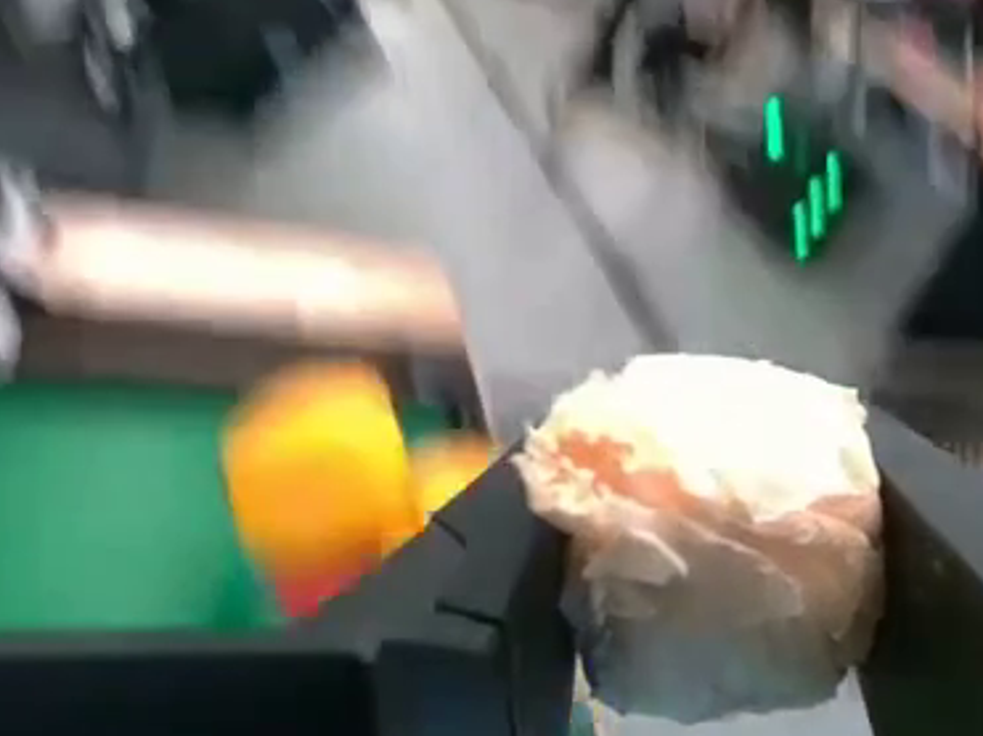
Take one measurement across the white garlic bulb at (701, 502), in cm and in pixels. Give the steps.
True span ≈ 3.8 cm
Edge pixels: (680, 356), (731, 712)
Span in the image = sqrt((731 - 680)^2 + (712 - 356)^2) = 360 px
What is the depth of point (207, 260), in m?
0.64
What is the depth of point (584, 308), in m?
2.43
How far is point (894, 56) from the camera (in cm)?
311.5
